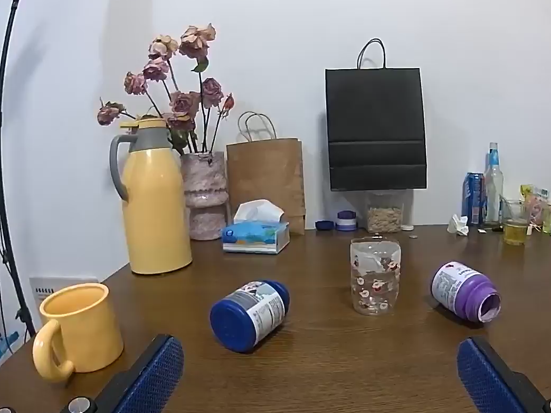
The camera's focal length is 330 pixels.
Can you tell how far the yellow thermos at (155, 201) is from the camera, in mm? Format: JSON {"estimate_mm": 563}
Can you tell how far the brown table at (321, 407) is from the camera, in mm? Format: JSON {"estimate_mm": 259}
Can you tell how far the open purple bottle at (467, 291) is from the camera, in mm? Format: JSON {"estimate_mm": 367}
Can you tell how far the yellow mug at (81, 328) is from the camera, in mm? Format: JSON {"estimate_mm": 269}
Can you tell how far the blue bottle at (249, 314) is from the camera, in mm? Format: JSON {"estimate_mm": 328}
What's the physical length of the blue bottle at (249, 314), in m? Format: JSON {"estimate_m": 0.103}
